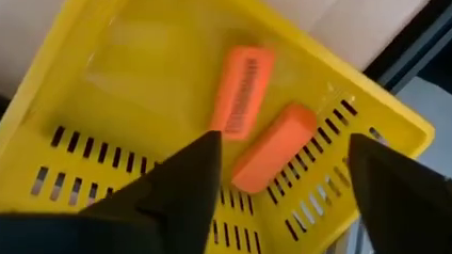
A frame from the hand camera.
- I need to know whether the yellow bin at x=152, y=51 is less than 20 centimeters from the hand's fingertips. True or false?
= True.
